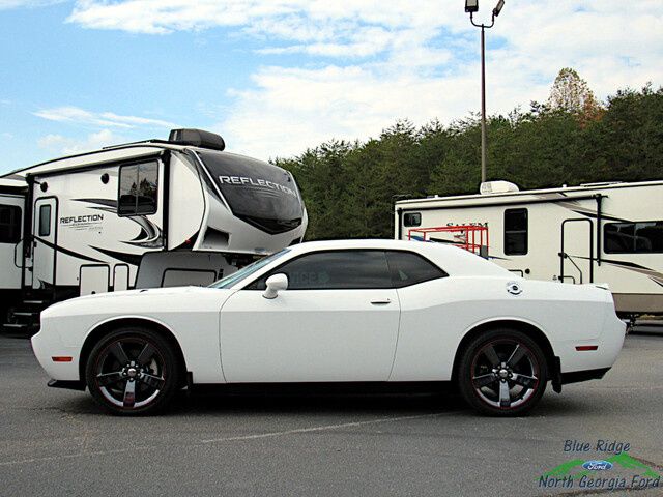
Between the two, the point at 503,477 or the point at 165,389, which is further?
the point at 165,389

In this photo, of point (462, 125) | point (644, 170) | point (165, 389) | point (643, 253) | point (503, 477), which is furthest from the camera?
point (462, 125)

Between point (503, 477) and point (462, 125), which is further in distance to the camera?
point (462, 125)

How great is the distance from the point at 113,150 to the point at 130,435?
8184mm

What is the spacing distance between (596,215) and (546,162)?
2254 centimetres

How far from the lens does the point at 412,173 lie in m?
45.8

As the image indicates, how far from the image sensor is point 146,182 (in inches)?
496

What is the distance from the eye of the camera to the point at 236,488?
4578 mm

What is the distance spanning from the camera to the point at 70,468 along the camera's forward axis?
16.4ft

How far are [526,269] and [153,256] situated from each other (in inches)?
296

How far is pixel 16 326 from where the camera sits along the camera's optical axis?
14.8 meters

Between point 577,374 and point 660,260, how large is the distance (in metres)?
8.99

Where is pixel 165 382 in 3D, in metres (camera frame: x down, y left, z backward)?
(1.08, 1.34, -6.52)

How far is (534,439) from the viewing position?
5.84 meters

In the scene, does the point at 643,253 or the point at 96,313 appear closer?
the point at 96,313

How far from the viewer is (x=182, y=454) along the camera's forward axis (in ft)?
17.6

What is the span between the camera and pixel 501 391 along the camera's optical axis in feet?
21.6

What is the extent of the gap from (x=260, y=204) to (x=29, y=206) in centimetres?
493

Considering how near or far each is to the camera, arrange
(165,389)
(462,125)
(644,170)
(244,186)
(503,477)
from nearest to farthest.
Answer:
1. (503,477)
2. (165,389)
3. (244,186)
4. (644,170)
5. (462,125)

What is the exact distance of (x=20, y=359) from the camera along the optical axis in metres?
11.0

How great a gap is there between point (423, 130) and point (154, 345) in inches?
1769

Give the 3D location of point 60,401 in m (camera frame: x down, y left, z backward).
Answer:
(1.39, 2.47, -7.38)

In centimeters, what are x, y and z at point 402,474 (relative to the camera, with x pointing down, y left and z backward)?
(136, -43, -488)
